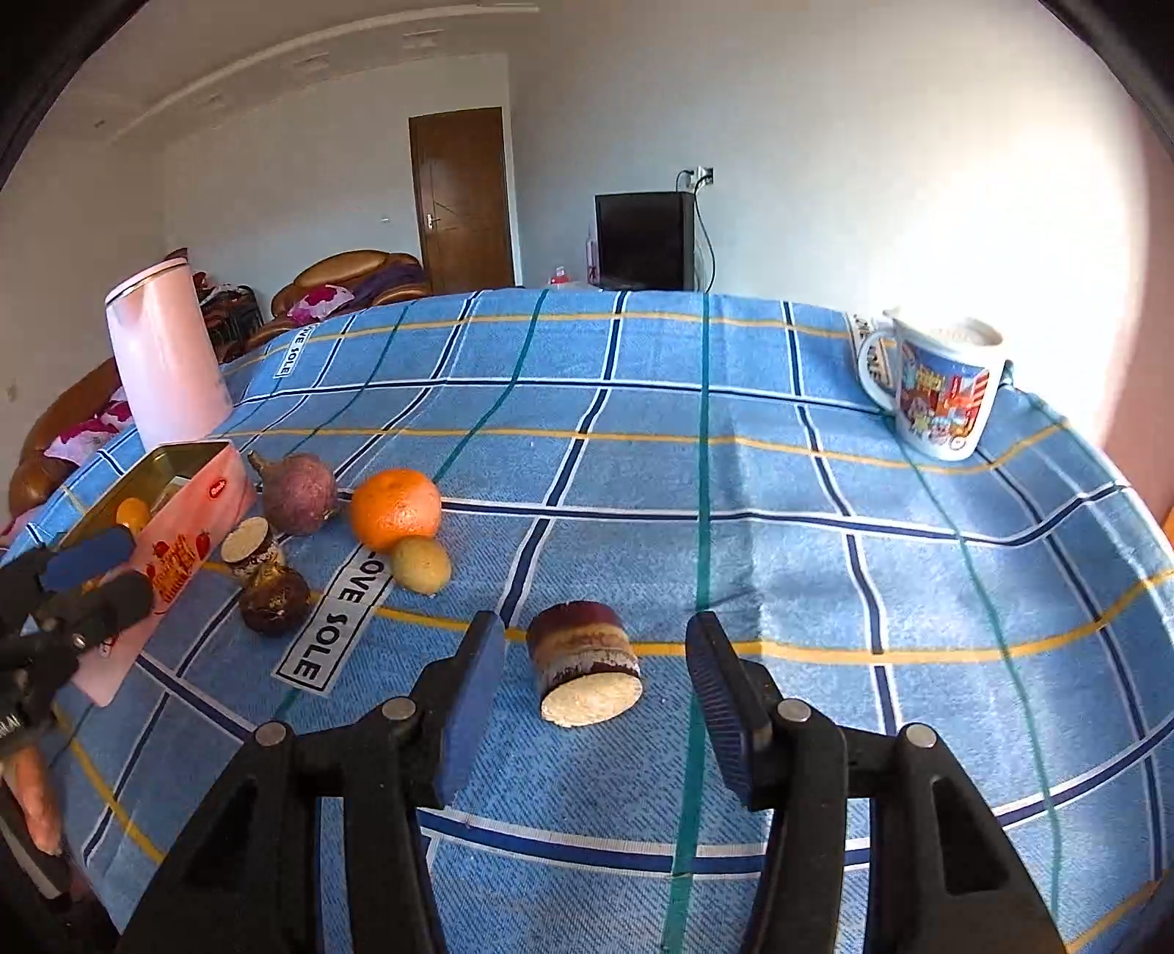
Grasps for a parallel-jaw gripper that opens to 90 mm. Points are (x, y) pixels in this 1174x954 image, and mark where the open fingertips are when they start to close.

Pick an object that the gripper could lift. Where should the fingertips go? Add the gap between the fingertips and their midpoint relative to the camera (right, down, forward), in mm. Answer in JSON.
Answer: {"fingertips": [[227, 616], [306, 558]], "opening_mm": 56, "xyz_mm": [-165, 41, 182]}

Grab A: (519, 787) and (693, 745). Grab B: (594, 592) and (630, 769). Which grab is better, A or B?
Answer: B

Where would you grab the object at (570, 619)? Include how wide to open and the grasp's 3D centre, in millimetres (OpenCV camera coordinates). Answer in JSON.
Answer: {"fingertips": [[505, 690], [659, 658]], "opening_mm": 55, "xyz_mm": [-3, 58, 148]}

